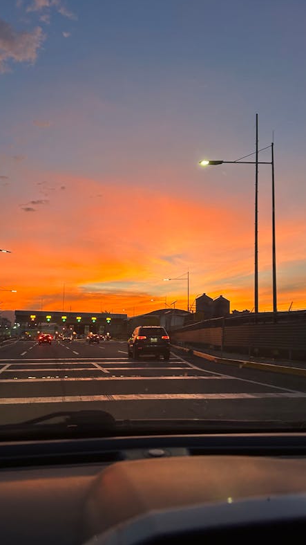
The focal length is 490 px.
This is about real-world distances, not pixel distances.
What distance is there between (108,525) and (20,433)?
2.08 metres

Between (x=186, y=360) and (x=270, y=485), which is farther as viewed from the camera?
(x=186, y=360)

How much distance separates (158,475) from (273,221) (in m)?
21.6

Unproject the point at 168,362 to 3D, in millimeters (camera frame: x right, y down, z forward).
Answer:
(750, 4286, 23102)

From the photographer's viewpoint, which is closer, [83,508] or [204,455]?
[83,508]

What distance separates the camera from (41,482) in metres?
2.75

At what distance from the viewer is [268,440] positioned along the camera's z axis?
149 inches

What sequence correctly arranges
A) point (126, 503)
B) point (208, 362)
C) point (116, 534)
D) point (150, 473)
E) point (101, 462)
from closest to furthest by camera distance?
1. point (116, 534)
2. point (126, 503)
3. point (150, 473)
4. point (101, 462)
5. point (208, 362)

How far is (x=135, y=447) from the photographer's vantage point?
3572 mm

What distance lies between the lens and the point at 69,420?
13.4ft

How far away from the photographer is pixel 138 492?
7.20 feet

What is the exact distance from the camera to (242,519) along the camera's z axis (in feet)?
5.83

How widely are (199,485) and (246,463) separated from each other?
76cm

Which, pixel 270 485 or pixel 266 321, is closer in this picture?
pixel 270 485

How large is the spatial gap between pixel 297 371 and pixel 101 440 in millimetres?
13294

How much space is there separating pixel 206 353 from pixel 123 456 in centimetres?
2577

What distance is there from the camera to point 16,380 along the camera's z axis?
47.7 ft

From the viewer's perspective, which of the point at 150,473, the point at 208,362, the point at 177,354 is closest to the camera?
the point at 150,473

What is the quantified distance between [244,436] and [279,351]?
18.9 m

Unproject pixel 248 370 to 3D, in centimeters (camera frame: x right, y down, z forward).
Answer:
(361, 372, 1855)

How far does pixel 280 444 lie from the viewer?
3728mm

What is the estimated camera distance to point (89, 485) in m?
2.61

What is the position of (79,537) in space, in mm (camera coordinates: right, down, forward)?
(-289, 1047, 1912)
